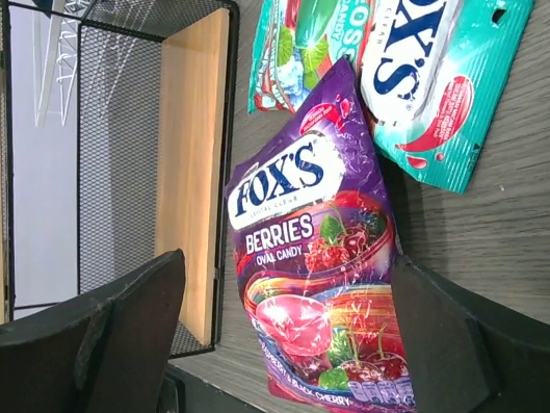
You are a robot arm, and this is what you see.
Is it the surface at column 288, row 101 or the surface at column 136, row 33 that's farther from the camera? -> the surface at column 136, row 33
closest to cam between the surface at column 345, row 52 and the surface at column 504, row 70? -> the surface at column 504, row 70
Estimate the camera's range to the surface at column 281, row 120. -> 28.2 cm
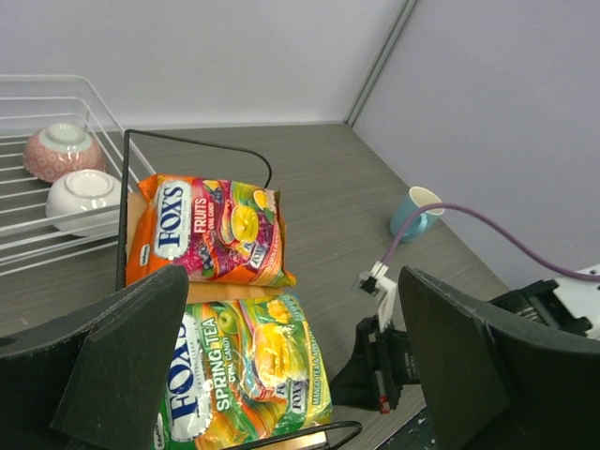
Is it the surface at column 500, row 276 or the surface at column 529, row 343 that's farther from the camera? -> the surface at column 500, row 276
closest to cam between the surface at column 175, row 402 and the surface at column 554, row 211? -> the surface at column 175, row 402
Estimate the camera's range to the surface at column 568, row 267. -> 74.6 cm
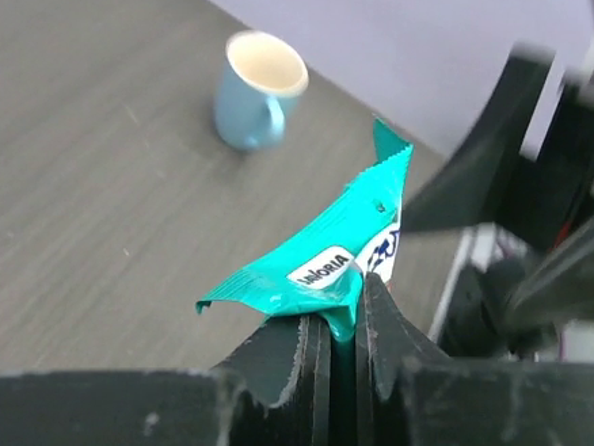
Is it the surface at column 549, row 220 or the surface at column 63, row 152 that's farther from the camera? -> the surface at column 63, row 152
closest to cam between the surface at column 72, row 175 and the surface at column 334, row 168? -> the surface at column 72, row 175
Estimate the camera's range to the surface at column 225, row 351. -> 46.5 cm
